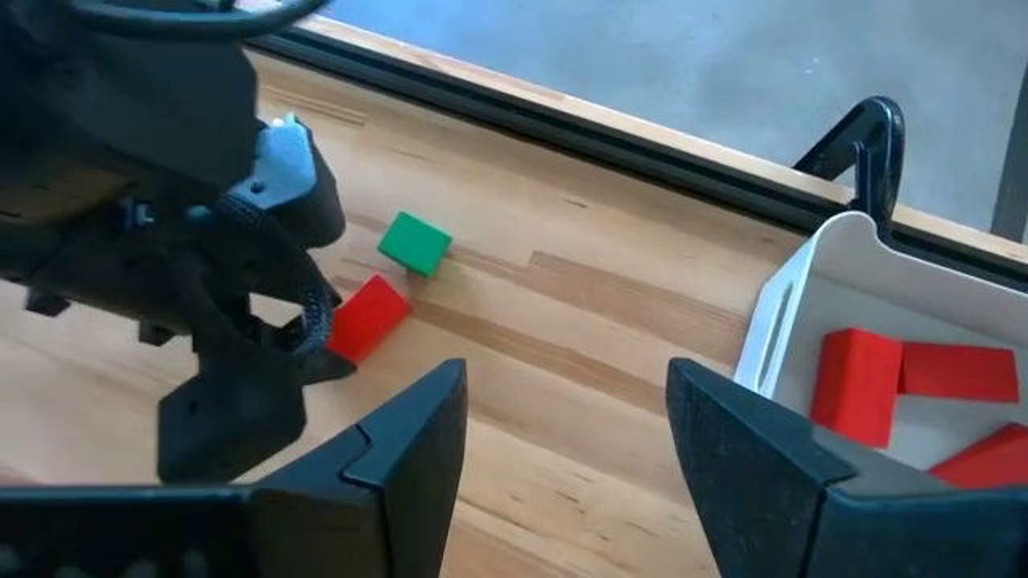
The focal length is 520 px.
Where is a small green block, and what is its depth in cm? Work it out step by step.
Pixel: (415, 243)
Edge pixels: (388, 229), (440, 258)
Apparent size = sqrt((440 - 388)^2 + (258 - 229)^2) = 60 px
Real size: about 3.8 cm
Distance from the camera = focal length * real size / apparent size = 520 * 3.8 / 60 = 32.9 cm
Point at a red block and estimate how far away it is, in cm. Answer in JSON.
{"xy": [861, 355], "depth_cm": 29.2}
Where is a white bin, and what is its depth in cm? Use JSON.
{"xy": [847, 283], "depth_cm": 32.5}
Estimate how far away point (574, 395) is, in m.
0.323
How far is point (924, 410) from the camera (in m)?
0.314
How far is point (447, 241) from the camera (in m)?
0.328
